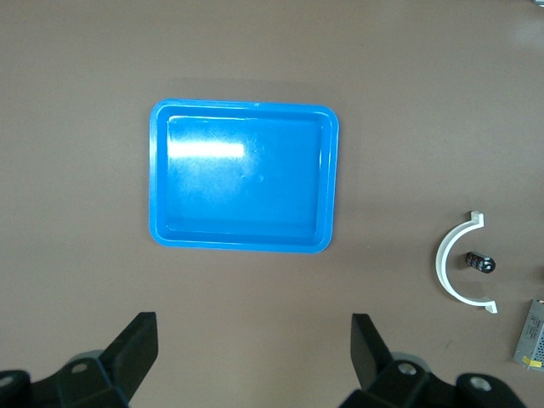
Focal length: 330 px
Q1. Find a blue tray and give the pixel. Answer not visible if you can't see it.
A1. (x=159, y=170)

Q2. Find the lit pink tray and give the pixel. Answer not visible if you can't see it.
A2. not visible

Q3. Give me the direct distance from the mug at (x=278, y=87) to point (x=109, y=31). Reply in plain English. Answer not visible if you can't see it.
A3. not visible

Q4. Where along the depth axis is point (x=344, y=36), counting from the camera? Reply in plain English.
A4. Along the camera's viewing axis, point (x=344, y=36) is 587 millimeters out.

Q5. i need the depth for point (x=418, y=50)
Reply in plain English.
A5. The photo places point (x=418, y=50) at a depth of 590 millimeters.

